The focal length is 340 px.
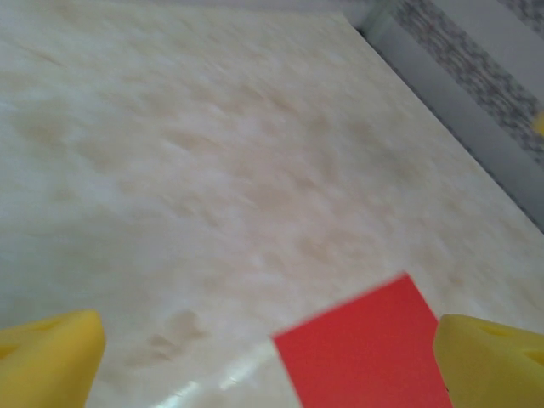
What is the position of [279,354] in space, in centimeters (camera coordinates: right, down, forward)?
(1.0, 12.0, 27.2)

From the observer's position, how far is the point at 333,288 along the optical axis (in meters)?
0.328

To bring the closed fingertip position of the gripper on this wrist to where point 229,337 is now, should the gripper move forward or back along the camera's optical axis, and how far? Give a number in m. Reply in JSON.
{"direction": "forward", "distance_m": 0.170}

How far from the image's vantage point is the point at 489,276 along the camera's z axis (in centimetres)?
43.5

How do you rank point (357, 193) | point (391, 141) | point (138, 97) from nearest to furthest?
1. point (138, 97)
2. point (357, 193)
3. point (391, 141)

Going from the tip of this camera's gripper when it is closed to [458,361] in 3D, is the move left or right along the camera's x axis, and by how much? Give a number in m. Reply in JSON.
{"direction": "right", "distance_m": 0.047}

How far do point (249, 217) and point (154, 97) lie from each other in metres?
0.174

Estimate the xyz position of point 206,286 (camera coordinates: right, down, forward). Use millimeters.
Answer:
(-50, 66, 279)

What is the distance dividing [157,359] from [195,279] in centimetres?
6.7

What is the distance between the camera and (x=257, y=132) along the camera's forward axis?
1.337 ft

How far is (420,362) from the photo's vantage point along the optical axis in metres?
0.321

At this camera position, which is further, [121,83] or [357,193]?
[357,193]

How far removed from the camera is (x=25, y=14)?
0.360 meters

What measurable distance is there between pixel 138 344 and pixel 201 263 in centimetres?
8.0

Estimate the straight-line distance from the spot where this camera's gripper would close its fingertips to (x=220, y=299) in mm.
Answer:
193

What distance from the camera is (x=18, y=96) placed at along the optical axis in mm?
303

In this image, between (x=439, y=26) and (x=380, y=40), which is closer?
(x=439, y=26)

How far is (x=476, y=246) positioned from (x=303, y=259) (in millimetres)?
285

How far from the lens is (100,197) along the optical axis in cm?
28.3

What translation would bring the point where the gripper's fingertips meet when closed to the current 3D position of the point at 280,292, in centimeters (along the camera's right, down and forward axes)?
(1.1, 4.3, 20.9)

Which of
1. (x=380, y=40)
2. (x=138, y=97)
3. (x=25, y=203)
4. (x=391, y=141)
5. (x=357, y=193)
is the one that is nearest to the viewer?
(x=25, y=203)

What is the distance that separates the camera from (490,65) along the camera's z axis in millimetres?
616

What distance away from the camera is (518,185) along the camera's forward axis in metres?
0.627

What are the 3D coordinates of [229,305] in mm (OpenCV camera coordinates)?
(-31, 82, 278)

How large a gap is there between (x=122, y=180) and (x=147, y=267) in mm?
86

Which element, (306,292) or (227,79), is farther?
(227,79)

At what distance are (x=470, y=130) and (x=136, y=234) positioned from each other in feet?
2.203
